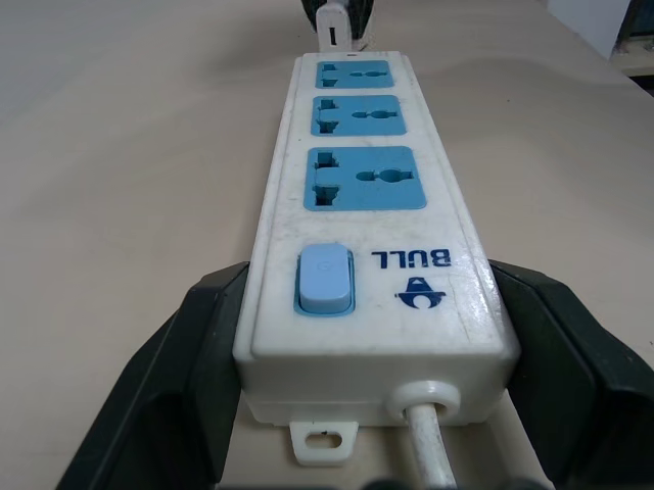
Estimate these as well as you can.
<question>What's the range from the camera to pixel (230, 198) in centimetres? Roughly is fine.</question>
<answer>It's about 17 centimeters away.</answer>
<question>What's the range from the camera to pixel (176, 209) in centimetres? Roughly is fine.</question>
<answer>It's about 16 centimeters away.</answer>
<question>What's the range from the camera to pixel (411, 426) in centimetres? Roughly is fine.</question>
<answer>It's about 8 centimeters away.</answer>
